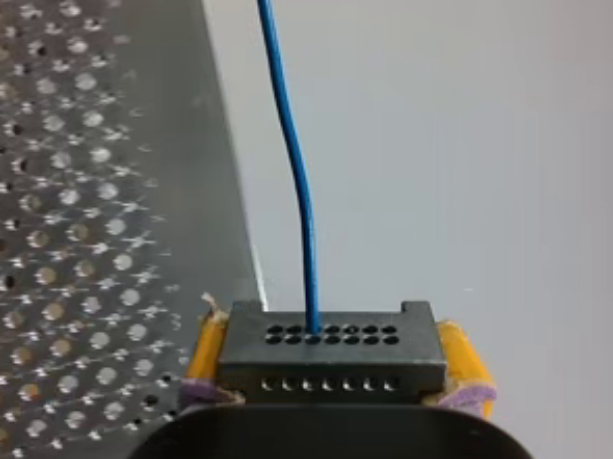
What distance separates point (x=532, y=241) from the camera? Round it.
About 16in.
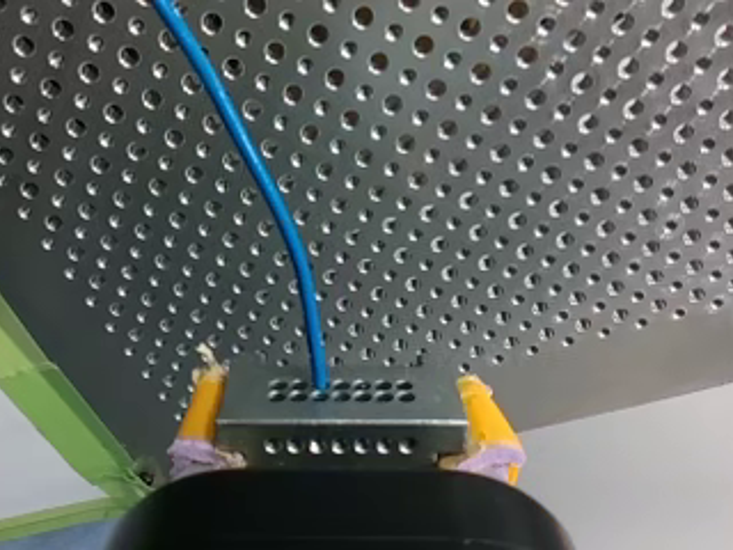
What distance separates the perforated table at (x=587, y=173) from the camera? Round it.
About 13in.
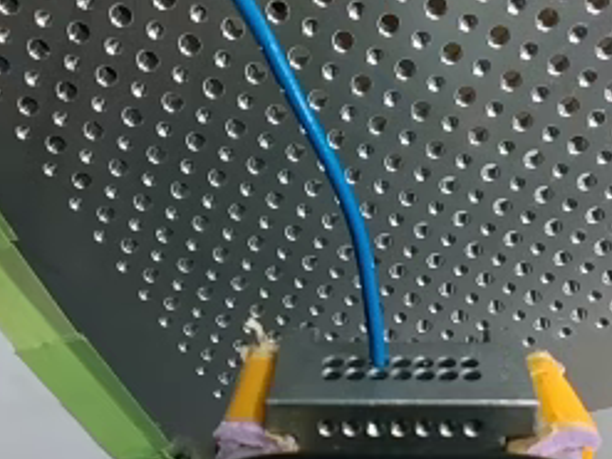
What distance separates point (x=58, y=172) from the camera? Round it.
About 14in.
